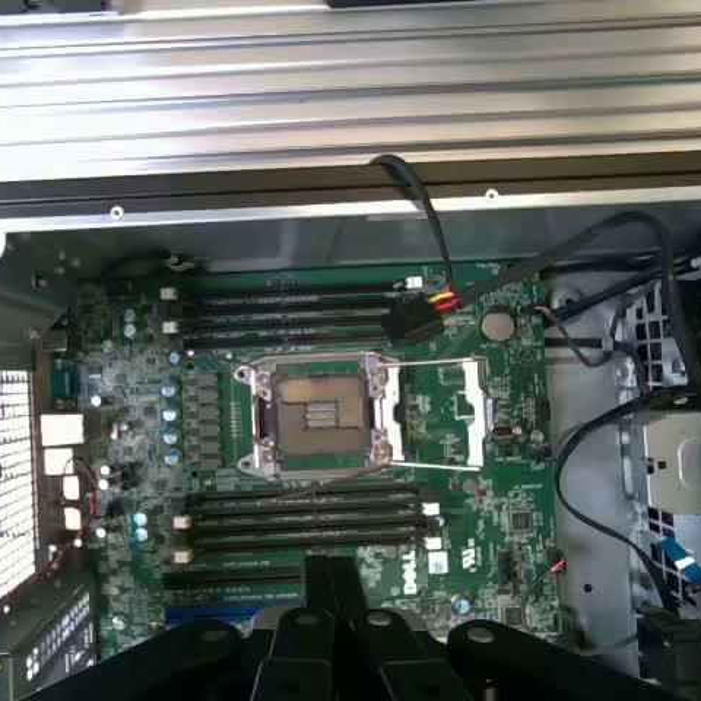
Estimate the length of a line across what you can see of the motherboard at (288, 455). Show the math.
Physical size ≈ 28.5 cm
Edge pixels: (91, 465), (548, 444)
Size in the image = √((548 − 91)² + (465 − 444)²) = 457 px
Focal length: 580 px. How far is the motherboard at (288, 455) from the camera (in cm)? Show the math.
Depth = focal length × physical size / size in the image = 580 × 28.5 / 457 = 36.2 cm
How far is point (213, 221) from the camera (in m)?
0.21
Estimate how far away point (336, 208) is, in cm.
21.1
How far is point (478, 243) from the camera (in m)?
0.29
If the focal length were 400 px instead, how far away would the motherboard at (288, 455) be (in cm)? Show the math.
Depth = focal length × physical size / size in the image = 400 × 28.5 / 457 = 24.9 cm
